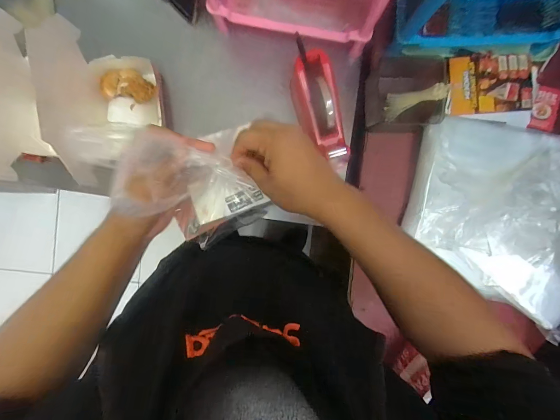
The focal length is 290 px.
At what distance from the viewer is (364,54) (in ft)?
1.90

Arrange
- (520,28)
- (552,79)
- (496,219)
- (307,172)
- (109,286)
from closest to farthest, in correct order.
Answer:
(307,172) < (109,286) < (496,219) < (520,28) < (552,79)

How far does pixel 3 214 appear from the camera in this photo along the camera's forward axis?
1284 millimetres

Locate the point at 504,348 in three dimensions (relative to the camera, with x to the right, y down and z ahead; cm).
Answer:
(20.2, 12.5, 26.2)

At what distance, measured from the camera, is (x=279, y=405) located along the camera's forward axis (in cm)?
20.6

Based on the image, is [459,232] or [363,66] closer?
[459,232]

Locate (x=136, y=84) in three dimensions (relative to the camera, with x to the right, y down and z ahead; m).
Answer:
(-0.257, -0.225, 0.519)

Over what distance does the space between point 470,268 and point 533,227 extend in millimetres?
121

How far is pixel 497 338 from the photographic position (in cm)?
26.7

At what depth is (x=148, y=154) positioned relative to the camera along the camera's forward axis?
29.5cm

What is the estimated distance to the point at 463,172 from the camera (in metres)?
0.51

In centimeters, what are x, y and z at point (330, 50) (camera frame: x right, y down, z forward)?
(10.4, -32.5, 59.6)

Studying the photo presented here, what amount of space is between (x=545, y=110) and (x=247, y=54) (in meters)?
0.56

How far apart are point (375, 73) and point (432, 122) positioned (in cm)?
13.9

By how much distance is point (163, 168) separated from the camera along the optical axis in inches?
11.63

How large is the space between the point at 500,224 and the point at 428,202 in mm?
111

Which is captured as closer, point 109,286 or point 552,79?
point 109,286

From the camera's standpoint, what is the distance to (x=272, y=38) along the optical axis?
559 millimetres

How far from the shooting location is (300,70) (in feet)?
1.66

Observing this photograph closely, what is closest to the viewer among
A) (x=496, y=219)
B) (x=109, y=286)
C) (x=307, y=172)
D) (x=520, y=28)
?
(x=307, y=172)

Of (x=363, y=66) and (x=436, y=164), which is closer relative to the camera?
(x=436, y=164)

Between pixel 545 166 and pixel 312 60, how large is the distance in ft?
1.46

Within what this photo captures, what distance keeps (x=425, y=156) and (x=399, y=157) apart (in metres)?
0.05
